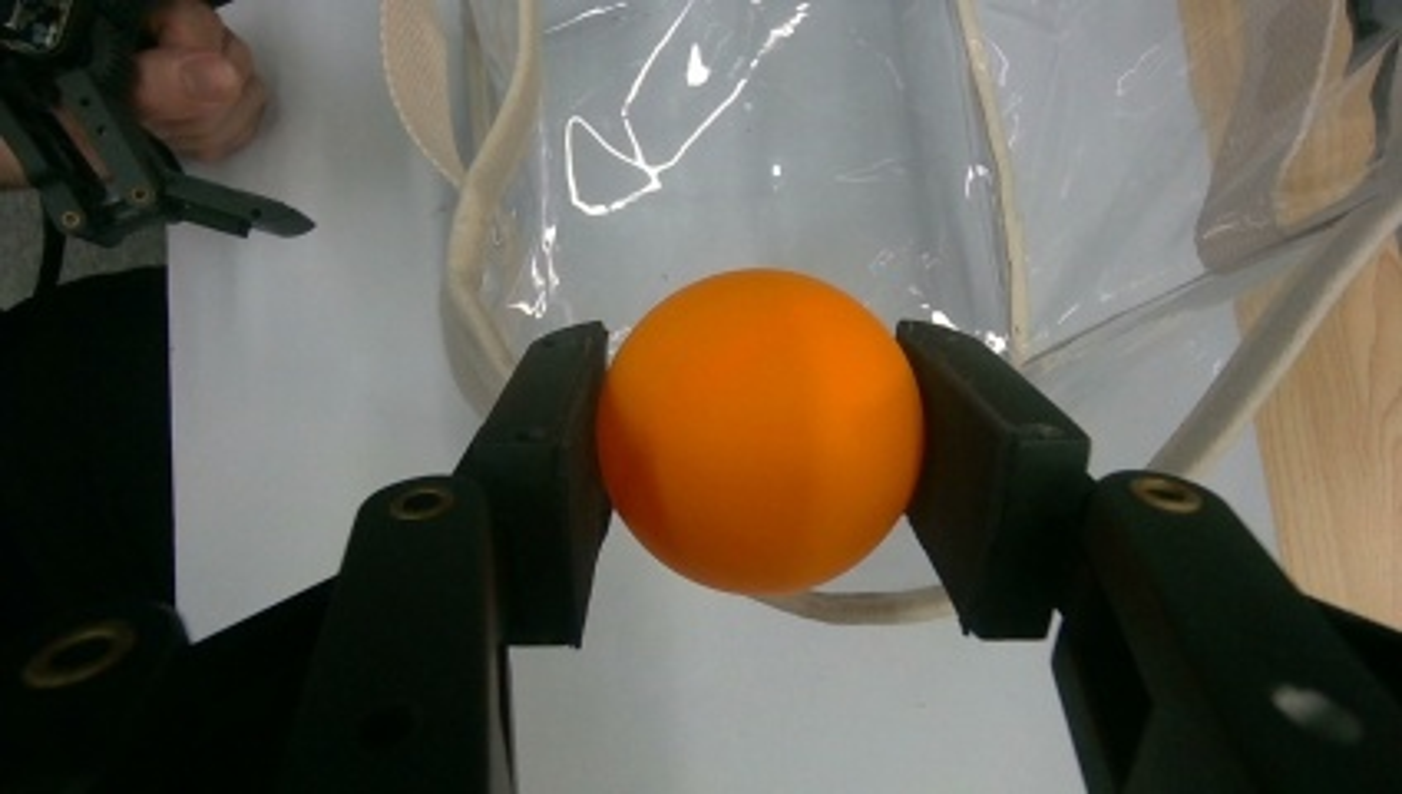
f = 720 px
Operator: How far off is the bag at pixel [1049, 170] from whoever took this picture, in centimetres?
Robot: It's 34.0 cm away.
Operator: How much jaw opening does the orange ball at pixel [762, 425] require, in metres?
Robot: Around 0.042 m across.
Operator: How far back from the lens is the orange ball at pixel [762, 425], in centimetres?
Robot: Close to 8.7 cm.
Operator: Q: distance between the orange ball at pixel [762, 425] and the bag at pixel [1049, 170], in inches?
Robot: 12.6 in or so.
